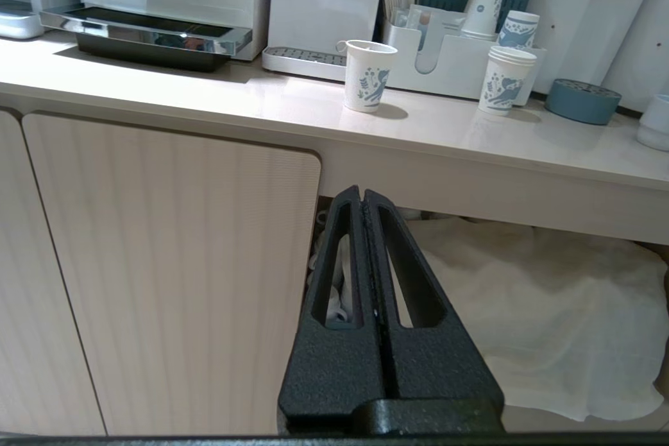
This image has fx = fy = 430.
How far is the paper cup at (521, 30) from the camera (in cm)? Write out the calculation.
Real size: about 5.5 cm
Edge pixels: (503, 26), (534, 34)
Apparent size = sqrt((534 - 503)^2 + (34 - 26)^2) = 32 px
Distance = focal length * real size / apparent size = 430 * 5.5 / 32 = 73.9 cm
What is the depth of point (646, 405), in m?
0.866
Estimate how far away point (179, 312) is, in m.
0.747
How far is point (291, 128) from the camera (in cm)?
55.8
